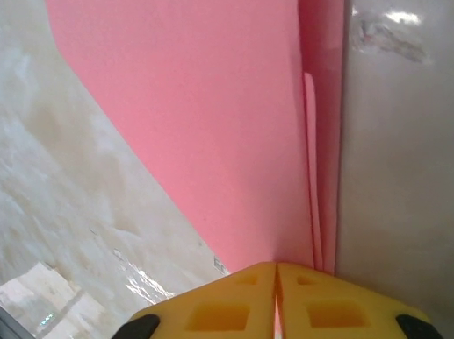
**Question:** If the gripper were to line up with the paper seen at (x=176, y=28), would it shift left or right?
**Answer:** left

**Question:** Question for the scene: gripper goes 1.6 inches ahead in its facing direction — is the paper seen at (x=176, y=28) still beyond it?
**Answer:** no

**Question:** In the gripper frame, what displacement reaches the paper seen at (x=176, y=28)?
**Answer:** left 1.0 inches, up 2.5 inches, forward 0.8 inches

